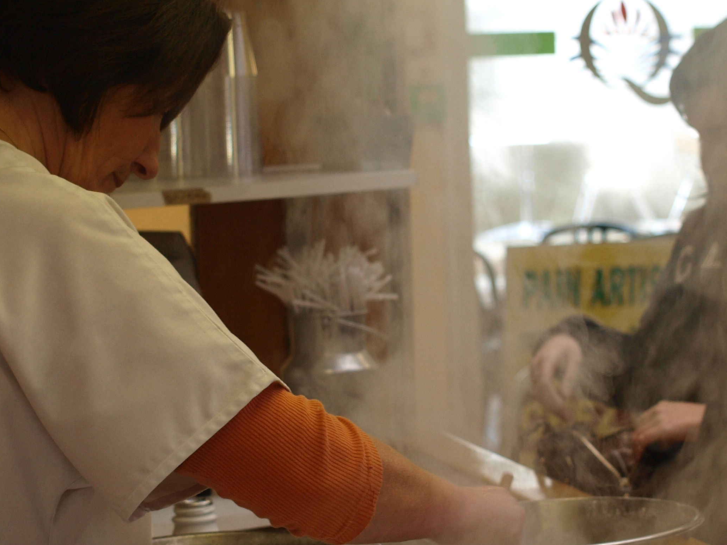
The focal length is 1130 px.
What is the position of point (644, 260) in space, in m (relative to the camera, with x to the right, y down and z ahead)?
(1.04, -0.04, 4.20)

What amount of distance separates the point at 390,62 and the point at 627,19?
2.27 metres

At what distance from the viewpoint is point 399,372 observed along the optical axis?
2739 millimetres

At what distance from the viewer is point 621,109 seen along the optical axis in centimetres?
514

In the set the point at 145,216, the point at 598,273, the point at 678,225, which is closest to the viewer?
the point at 145,216

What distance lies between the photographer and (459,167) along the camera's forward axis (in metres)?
4.47

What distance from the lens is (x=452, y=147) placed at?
176 inches

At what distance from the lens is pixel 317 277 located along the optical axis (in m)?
2.41

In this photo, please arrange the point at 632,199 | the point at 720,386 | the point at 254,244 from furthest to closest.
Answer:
the point at 632,199, the point at 254,244, the point at 720,386

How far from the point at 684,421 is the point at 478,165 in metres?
2.78

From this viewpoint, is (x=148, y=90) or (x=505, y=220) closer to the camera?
(x=148, y=90)

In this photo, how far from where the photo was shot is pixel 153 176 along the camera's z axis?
1.14 m

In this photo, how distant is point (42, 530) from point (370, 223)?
184cm

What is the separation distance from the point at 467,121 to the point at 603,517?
319cm

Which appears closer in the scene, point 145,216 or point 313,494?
point 313,494

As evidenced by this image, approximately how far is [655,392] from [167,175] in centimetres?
115

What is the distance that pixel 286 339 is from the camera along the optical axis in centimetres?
268

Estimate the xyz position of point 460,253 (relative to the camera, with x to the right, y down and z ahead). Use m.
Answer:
(0.38, -0.07, 4.39)

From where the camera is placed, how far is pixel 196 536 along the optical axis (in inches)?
61.8

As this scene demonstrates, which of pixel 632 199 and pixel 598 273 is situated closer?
pixel 598 273

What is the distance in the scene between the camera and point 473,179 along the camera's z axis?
4518 millimetres

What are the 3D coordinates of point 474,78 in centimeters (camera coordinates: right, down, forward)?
(45, -78, 461)

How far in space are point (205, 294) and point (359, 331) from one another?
426 millimetres
